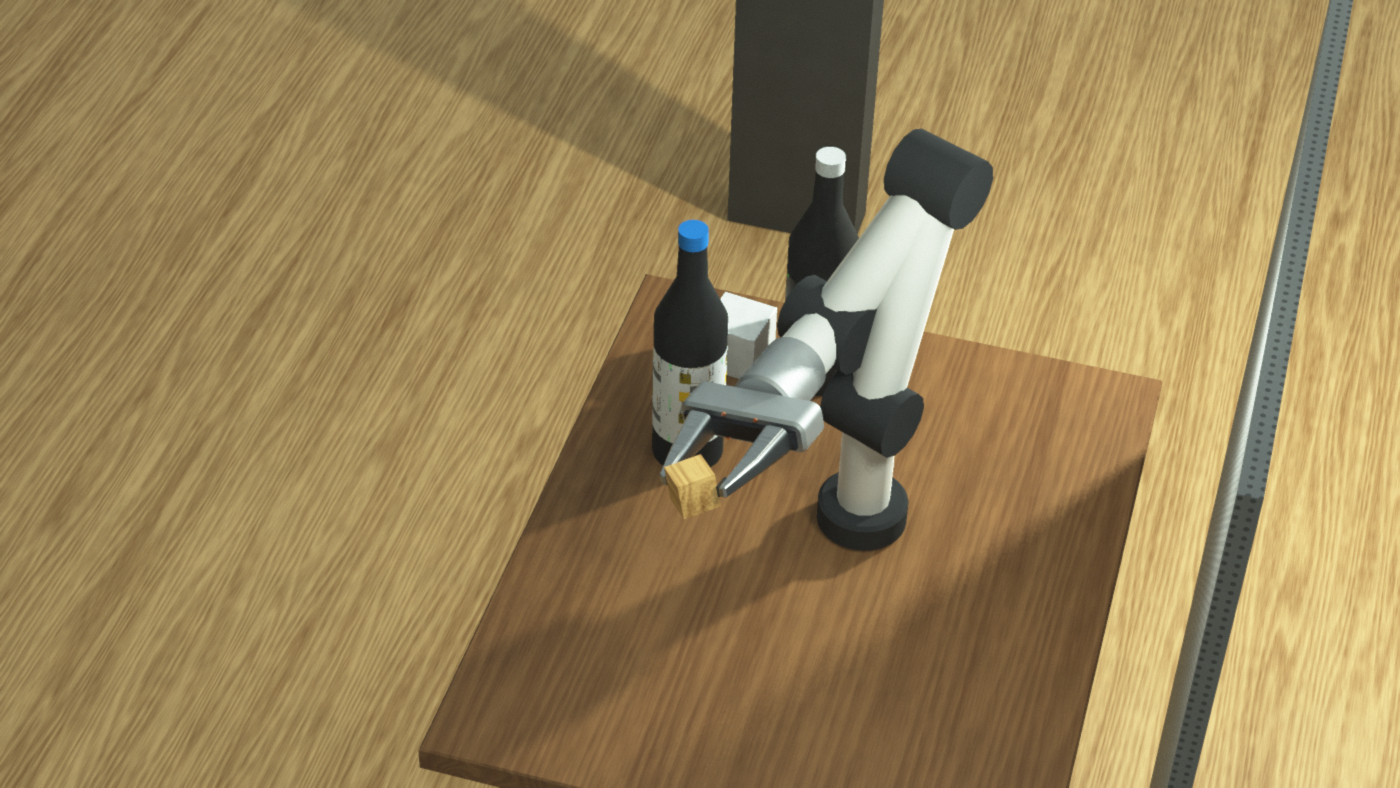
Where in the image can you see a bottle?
(687, 342)

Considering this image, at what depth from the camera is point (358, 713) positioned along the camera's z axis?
11.527ft

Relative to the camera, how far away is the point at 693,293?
2.536 m

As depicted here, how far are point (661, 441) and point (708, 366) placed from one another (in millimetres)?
124

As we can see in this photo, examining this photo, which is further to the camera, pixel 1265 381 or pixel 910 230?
pixel 910 230

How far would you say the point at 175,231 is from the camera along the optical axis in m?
4.270

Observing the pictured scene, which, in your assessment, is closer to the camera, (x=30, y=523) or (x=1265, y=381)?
(x=1265, y=381)

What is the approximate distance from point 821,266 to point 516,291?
1590mm

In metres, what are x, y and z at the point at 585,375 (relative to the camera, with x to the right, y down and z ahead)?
(-0.182, -0.029, 4.031)

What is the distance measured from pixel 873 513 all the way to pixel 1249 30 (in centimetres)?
248.2

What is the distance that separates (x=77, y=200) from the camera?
4.325 meters

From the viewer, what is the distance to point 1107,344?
4113 mm

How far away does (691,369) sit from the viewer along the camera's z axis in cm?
257.9

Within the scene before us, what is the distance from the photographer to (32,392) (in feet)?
13.035

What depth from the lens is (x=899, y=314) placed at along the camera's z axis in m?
2.444

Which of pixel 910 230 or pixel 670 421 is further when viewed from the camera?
pixel 670 421

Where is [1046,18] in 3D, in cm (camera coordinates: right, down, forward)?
(65.5, -70.9, 478.9)

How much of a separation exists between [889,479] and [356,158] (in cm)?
207.6
